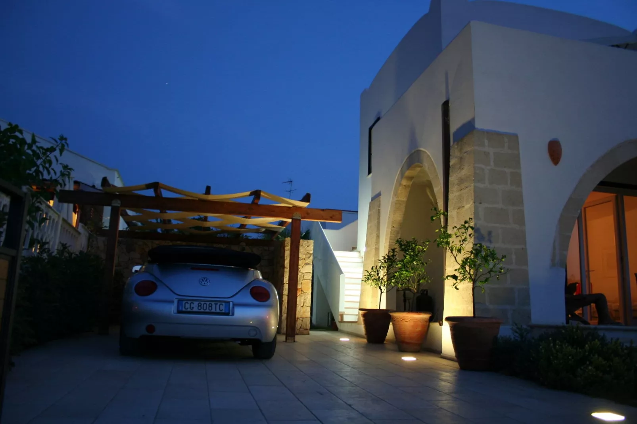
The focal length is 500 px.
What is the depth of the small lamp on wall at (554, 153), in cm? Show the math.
Edge pixels: (552, 139), (558, 164)
Physical size ≈ 36.5 cm
Size in the image = √((558 - 552)² + (164 - 139)²) = 26 px
Distance = focal length × physical size / size in the image = 500 × 36.5 / 26 = 701.9 cm
